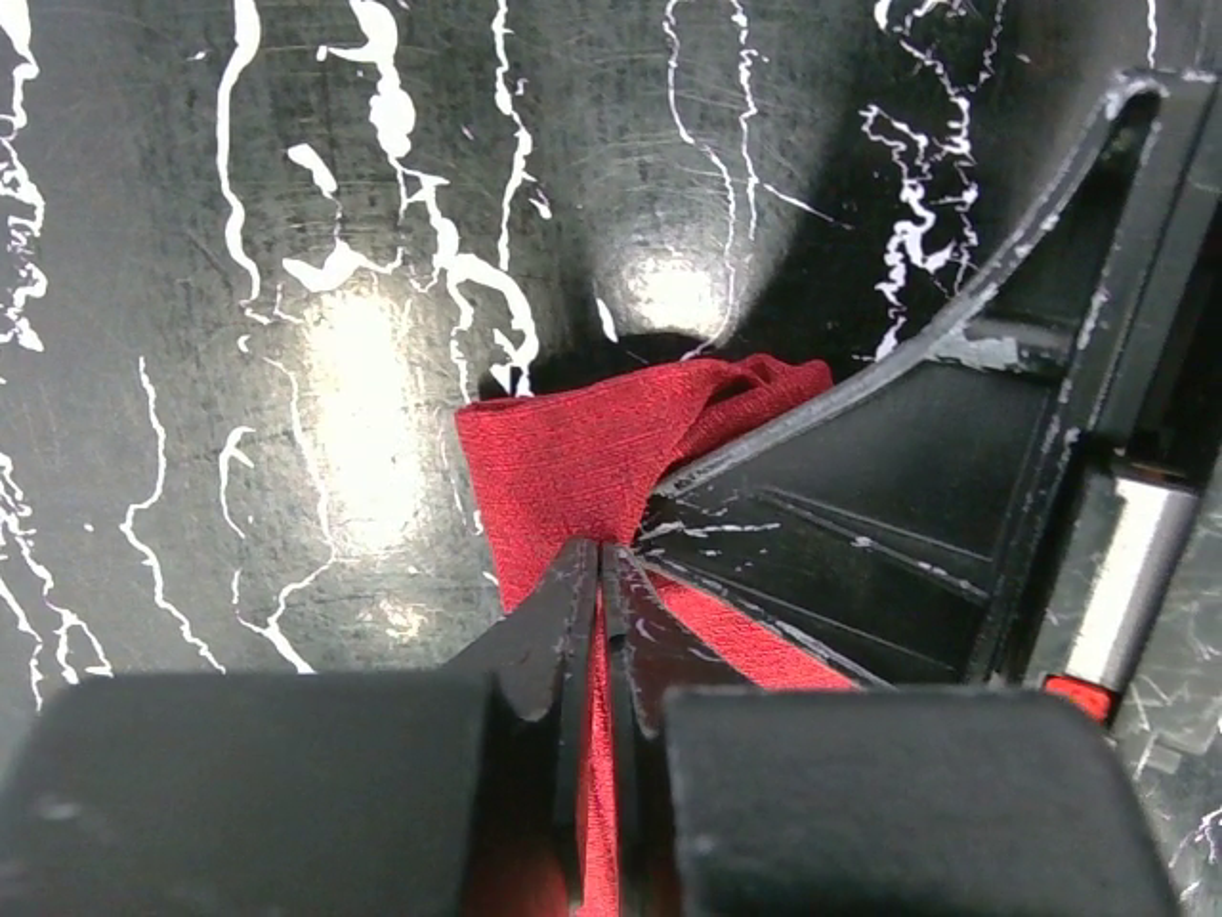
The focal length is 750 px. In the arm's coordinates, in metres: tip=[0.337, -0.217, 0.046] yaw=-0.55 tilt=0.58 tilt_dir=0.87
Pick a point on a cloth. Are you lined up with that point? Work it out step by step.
Cloth: at (566, 467)
Spot straight below the gripper: (604, 562)
Offset right in the picture: about -0.007 m
Offset up in the picture: about 0.018 m
Picture right, in the arm's axes = (cos(yaw), sin(yaw)) = (cos(-0.55), sin(-0.55)) = (0.853, -0.523)
Picture up, in the arm's axes = (-sin(yaw), cos(yaw)) = (0.523, 0.853)
Move = offset right * picture right + offset up * picture up = -0.007 * (0.853, -0.523) + 0.018 * (0.523, 0.853) = (0.003, 0.019) m
Target = tip + move = (0.337, -0.217) + (0.003, 0.019) = (0.340, -0.198) m
Distance to move = sqrt(0.003^2 + 0.019^2) = 0.019 m
Lined up (within 0.02 m)? 0.019 < 0.02, so yes
